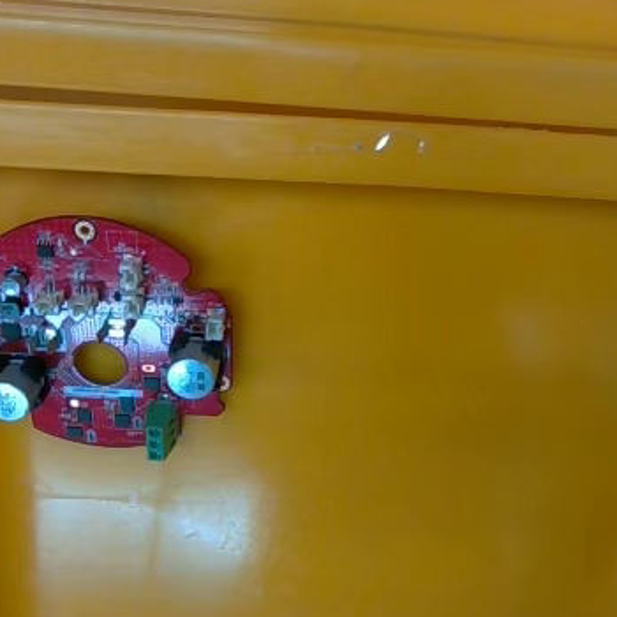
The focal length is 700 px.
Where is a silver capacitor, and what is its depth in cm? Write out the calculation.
Pixel: (191, 369)
Edges: (174, 353), (211, 390)
Span in pixels = √((211 − 174)² + (390 − 353)²) = 52 px
True span ≈ 1.7 cm
Distance = focal length × true span / span in pixels = 700 × 1.7 / 52 = 22.9 cm
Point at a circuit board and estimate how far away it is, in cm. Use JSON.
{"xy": [44, 295], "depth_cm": 22.5}
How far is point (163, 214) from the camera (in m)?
0.227
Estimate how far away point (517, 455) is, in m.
0.267
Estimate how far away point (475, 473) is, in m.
0.270
